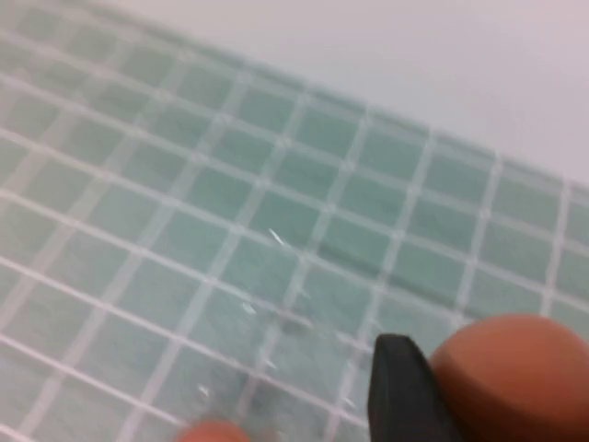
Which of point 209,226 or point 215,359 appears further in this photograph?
point 209,226

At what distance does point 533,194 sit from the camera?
0.41 metres

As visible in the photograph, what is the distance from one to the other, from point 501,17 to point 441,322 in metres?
0.19

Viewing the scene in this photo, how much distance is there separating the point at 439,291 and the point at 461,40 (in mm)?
163

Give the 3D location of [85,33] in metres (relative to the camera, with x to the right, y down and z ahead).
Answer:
(-0.171, -0.164, 0.463)

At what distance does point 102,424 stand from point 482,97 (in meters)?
0.32

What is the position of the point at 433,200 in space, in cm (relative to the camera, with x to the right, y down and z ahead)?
(10.1, -2.4, 40.5)

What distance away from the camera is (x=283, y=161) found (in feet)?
1.33

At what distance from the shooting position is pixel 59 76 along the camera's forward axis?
0.44 meters

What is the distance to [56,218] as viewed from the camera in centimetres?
36.7

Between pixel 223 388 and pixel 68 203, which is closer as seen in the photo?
pixel 223 388

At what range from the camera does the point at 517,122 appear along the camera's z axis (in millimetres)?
392

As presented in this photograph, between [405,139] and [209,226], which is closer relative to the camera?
[209,226]

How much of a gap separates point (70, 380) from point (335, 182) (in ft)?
0.70

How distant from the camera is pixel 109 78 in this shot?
0.45m

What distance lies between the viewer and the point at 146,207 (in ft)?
1.23

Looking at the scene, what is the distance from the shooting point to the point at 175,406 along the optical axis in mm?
307
